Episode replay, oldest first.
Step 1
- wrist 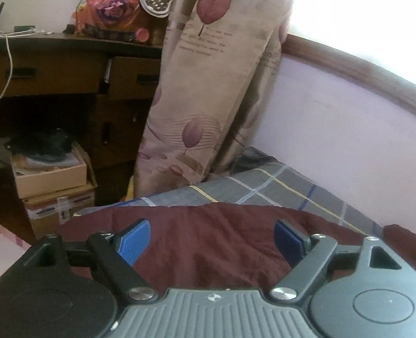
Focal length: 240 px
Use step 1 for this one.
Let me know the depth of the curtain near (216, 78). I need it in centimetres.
From the lens, the curtain near (216, 78) is about 59.4cm away.

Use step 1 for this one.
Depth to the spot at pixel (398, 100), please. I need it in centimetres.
From the lens, the spot at pixel (398, 100) is about 49.6cm away.

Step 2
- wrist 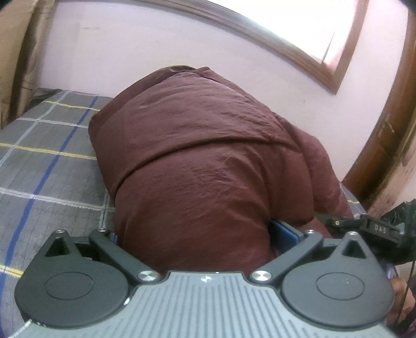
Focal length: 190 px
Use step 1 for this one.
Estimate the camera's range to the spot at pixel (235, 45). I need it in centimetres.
The range from the camera to the spot at pixel (235, 45) is 54.9cm.

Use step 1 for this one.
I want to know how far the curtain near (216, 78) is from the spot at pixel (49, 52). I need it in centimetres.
The curtain near (216, 78) and the spot at pixel (49, 52) sit about 49.1cm from each other.

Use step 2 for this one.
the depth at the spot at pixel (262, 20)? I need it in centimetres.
The camera's distance to the spot at pixel (262, 20) comes out to 46.2cm.

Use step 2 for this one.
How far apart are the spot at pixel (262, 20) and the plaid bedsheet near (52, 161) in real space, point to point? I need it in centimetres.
The distance from the spot at pixel (262, 20) to the plaid bedsheet near (52, 161) is 68.3cm.

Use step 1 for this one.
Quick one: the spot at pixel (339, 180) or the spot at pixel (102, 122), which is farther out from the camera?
Given the spot at pixel (102, 122) and the spot at pixel (339, 180), the farther one from the lens is the spot at pixel (102, 122).

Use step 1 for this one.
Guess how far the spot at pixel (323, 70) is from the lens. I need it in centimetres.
The picture puts the spot at pixel (323, 70) at a depth of 62.2cm.

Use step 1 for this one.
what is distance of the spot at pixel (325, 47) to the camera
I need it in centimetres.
Looking through the camera, the spot at pixel (325, 47) is about 59.2cm away.

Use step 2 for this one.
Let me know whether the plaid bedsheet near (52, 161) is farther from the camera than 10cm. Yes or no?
Yes.

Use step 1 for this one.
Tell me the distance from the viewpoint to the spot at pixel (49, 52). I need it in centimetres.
Along the camera's viewing axis, the spot at pixel (49, 52) is 52.6cm out.

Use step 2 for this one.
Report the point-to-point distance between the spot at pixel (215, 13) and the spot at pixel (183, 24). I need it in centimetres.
The distance from the spot at pixel (215, 13) to the spot at pixel (183, 24) is 10.1cm.

